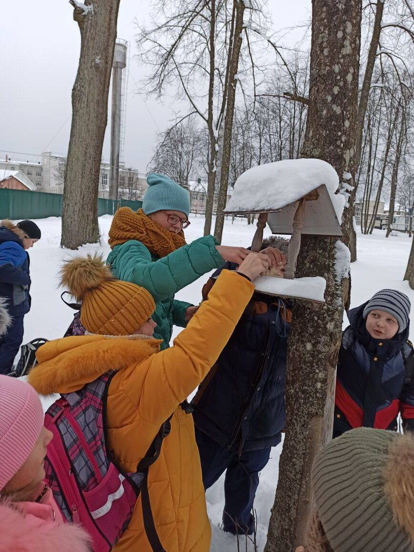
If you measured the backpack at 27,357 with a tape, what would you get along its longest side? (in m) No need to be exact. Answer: approximately 0.3 m
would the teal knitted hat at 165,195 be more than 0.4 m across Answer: no
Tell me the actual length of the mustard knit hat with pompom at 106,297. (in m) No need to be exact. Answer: approximately 0.3 m
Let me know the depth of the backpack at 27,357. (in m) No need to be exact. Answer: approximately 2.9 m
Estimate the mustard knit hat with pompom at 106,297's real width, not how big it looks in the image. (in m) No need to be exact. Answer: approximately 0.2 m
